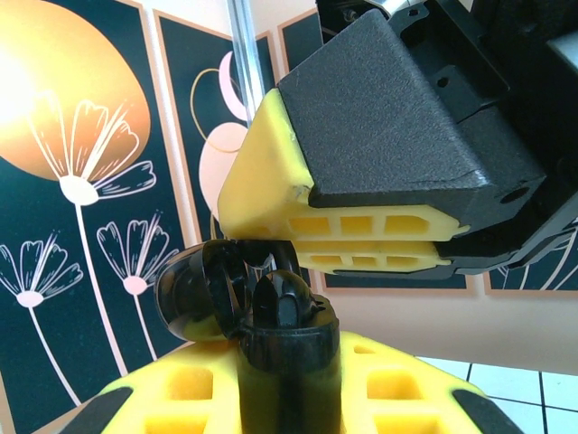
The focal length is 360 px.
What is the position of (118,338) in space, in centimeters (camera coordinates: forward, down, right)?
(55.0, 18.5, -26.2)

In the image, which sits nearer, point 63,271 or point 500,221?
point 500,221

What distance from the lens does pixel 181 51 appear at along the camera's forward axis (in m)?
0.709

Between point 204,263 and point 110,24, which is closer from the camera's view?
point 204,263

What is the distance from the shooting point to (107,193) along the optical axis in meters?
0.557

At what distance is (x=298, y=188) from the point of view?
7.7 centimetres

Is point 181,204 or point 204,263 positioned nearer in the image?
point 204,263

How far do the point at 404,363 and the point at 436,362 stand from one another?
67.5cm

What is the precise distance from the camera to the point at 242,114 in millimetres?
851

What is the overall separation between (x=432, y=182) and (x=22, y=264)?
53.9cm

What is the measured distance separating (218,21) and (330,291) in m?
0.680

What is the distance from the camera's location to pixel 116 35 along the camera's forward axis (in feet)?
1.957

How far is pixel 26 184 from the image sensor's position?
0.468 metres

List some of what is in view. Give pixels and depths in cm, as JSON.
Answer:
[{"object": "black case", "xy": [284, 330], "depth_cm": 6.3}]

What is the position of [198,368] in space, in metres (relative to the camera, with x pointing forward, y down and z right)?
(0.069, 0.029, -0.017)

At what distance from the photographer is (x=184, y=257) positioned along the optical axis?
3.07 inches

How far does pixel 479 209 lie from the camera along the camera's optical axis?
75 millimetres

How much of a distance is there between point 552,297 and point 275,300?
724mm
